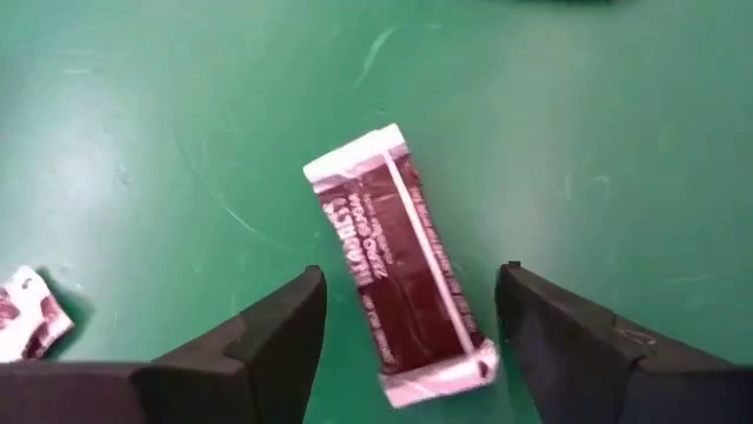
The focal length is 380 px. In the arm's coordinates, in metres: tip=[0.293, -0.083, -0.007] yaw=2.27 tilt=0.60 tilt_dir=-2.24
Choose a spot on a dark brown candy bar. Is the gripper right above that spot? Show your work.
Dark brown candy bar: at (400, 277)
Spot straight below the gripper: (414, 282)
Error right in the image ≈ -0.003 m
Error up in the image ≈ 0.001 m
Image right, in the arm's axes = (cos(yaw), sin(yaw)) = (cos(2.27), sin(2.27)) = (-0.644, 0.765)
Image up, in the arm's axes = (-sin(yaw), cos(yaw)) = (-0.765, -0.644)
Move = error right * image right + error up * image up = -0.003 * (-0.644, 0.765) + 0.001 * (-0.765, -0.644) = (0.001, -0.003) m
Target = tip + move = (0.293, -0.083) + (0.001, -0.003) = (0.294, -0.086) m
Distance to move = sqrt(0.001^2 + (-0.003)^2) = 0.003 m
Lined up (within 0.02 m)? 0.003 < 0.02, so yes
